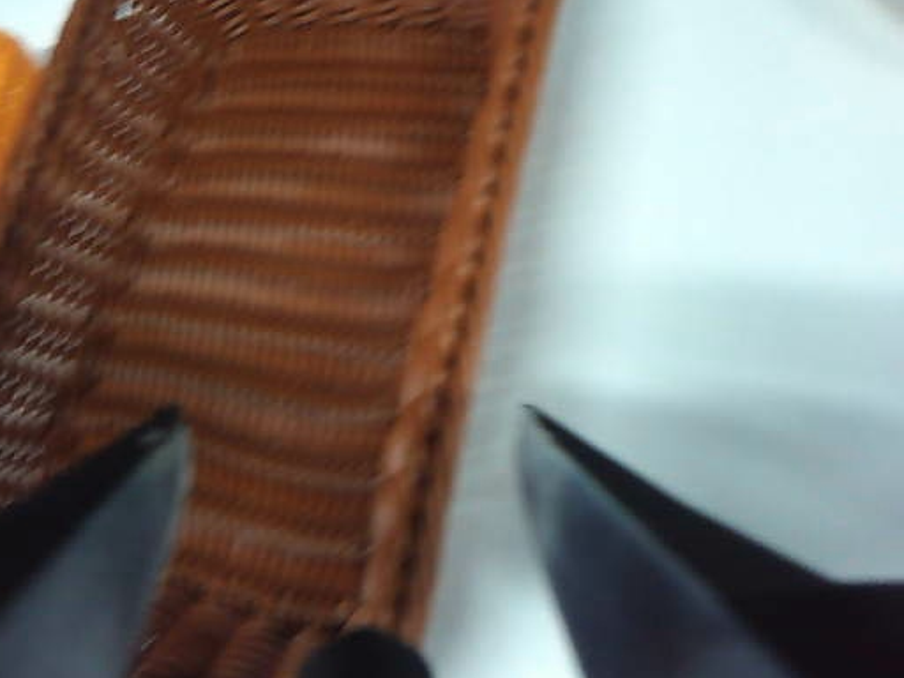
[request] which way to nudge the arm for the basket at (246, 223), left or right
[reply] left
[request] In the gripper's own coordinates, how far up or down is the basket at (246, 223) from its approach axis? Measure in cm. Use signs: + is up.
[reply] -2.8
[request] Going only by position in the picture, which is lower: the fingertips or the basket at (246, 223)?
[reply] the fingertips
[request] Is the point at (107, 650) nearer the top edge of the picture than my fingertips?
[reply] no
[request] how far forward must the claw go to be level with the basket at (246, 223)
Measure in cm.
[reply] 21.0
